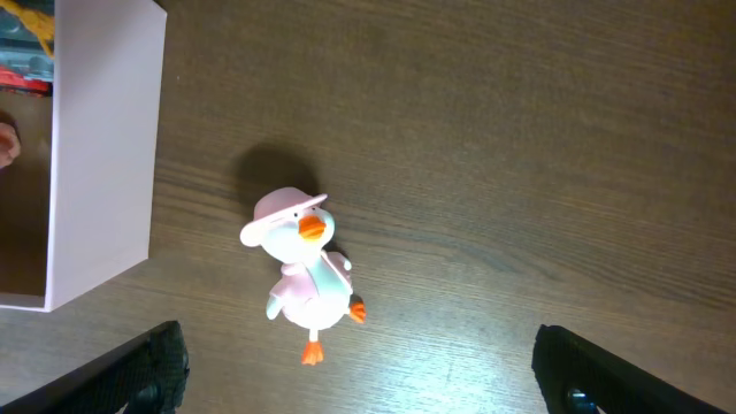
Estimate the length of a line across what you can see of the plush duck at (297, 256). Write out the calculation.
Actual size ≈ 10.3 cm
Edge pixels: (275, 191), (322, 328)
Apparent size = √((322 − 275)² + (328 − 191)²) = 145 px
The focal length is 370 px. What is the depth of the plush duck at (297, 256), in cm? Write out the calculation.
Distance = focal length × actual size / apparent size = 370 × 10.3 / 145 = 26.3 cm
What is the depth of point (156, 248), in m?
0.29
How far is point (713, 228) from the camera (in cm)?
32.8
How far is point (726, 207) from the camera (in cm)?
32.7
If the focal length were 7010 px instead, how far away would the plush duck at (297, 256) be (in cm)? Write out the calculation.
Distance = focal length × actual size / apparent size = 7010 × 10.3 / 145 = 498.0 cm
